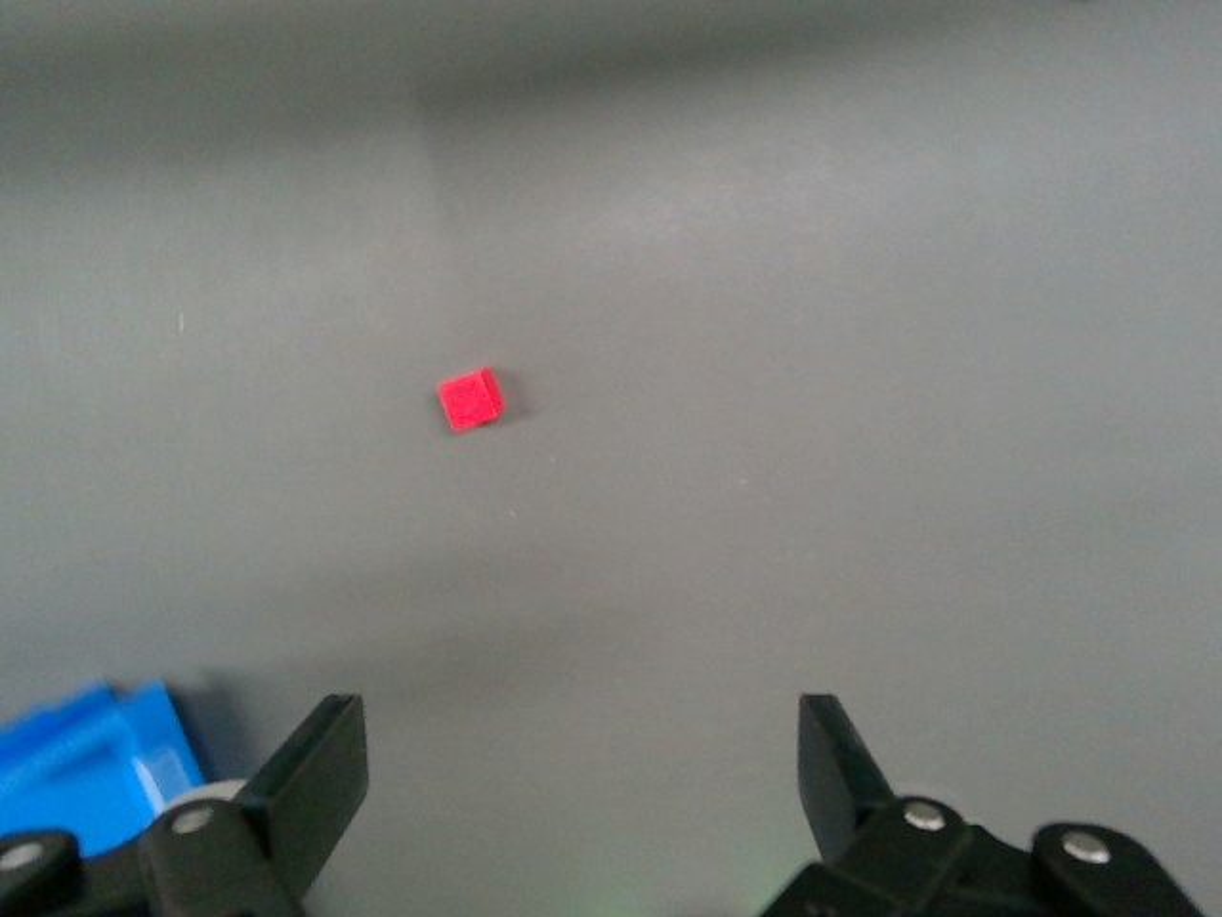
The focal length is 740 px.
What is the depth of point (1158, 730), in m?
0.661
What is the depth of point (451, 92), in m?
0.540
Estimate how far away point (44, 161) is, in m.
0.539
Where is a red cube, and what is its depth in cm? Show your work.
Position in the image: (468, 396)
Endpoints: (443, 409), (499, 390)
Span in pixels = √((499 − 443)² + (409 − 390)²) = 59 px
Physical span ≈ 4.5 cm
Depth = focal length × physical span / span in pixels = 740 × 4.5 / 59 = 56.4 cm
